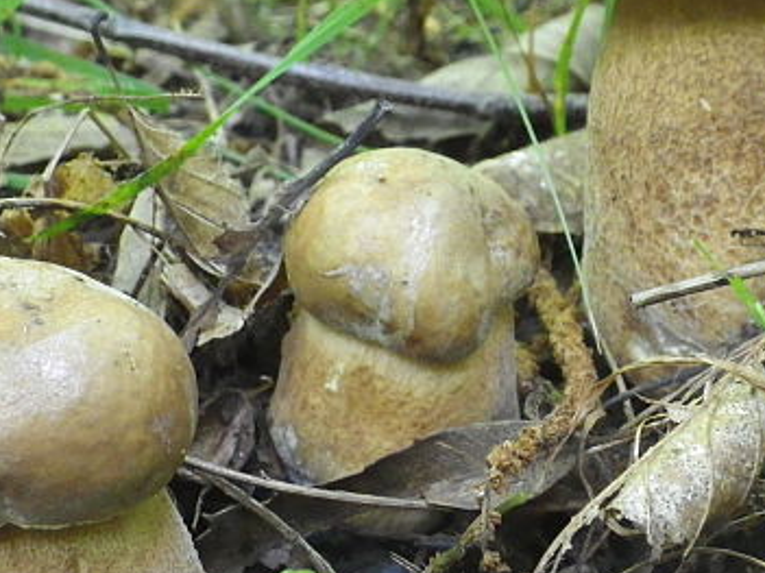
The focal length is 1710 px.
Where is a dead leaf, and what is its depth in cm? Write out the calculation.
Pixel: (395, 478)
Opposite edges: (199, 547), (569, 447)
Apparent size = √((569 - 199)² + (547 - 447)²) = 383 px
Actual size ≈ 7.2 cm
Depth = focal length · actual size / apparent size = 1710 · 7.2 / 383 = 32.1 cm
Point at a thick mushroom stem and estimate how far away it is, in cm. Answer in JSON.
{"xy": [720, 142], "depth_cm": 34.7}
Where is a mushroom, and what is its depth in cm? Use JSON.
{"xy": [722, 38], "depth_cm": 34.3}
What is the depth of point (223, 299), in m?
0.346
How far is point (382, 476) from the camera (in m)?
0.322
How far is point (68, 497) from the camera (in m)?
0.264
